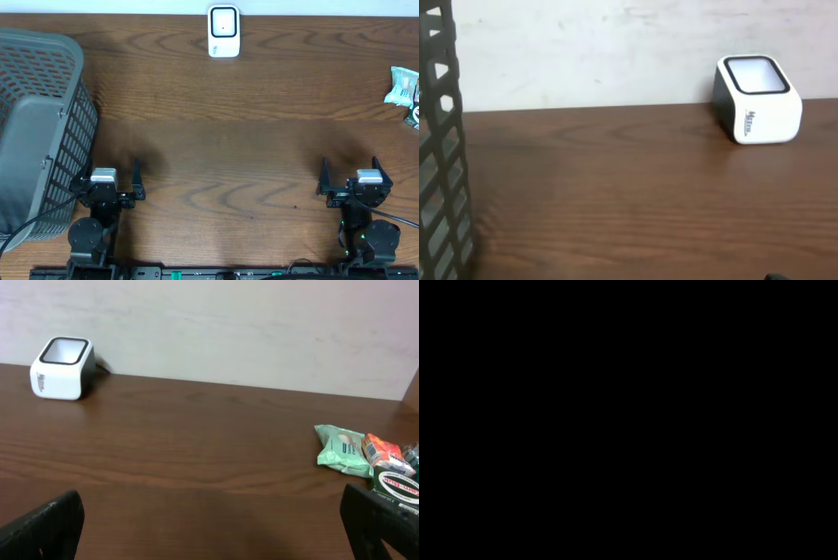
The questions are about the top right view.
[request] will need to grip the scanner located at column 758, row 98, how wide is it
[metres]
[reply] 0.127 m
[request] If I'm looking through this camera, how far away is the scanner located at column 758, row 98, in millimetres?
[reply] 462 mm
